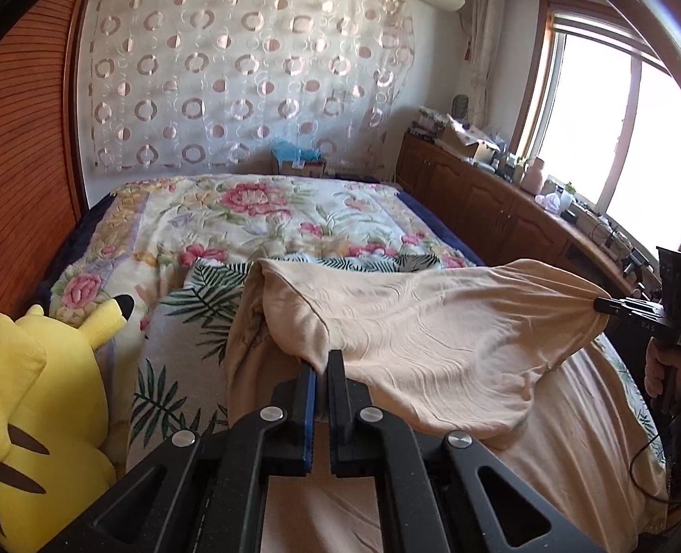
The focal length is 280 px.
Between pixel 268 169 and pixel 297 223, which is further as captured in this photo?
pixel 268 169

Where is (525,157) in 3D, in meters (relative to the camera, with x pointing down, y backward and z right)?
(-0.843, -1.561, 1.303)

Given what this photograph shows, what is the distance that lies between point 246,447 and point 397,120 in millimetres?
2296

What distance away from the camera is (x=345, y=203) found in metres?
1.19

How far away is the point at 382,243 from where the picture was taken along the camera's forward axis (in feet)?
3.13

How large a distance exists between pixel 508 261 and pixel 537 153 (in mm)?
904

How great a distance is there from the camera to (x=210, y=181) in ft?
3.61

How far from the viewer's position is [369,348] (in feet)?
0.56

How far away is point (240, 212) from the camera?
0.95 m

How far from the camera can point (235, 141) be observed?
5.367 feet

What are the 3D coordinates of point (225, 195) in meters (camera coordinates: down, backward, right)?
(-0.321, -1.026, -0.444)

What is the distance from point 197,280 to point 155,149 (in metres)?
1.49

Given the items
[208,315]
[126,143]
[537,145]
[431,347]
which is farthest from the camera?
[537,145]

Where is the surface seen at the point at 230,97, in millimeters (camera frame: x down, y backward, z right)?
(-1138, -1435, -666)

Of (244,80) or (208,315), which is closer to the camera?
(208,315)

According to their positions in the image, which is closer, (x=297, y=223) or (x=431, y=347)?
(x=431, y=347)

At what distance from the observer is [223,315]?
0.23 meters

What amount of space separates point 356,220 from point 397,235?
0.17m

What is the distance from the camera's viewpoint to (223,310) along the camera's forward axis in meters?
0.24

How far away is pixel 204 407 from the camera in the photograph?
16.7 cm

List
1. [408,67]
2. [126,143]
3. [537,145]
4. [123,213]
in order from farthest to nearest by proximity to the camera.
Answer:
1. [408,67]
2. [537,145]
3. [126,143]
4. [123,213]

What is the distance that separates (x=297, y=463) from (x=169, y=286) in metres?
0.65

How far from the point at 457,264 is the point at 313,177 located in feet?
3.84
